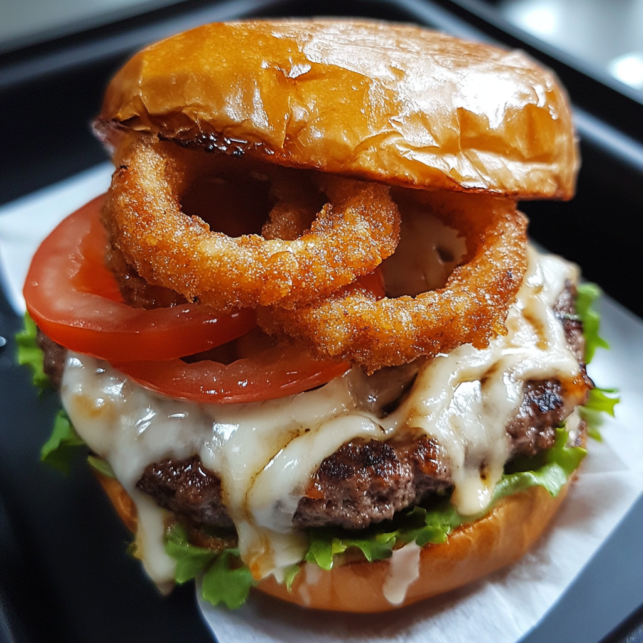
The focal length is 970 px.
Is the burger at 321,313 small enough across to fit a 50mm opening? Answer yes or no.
no
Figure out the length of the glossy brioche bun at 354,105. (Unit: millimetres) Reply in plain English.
About 94mm.
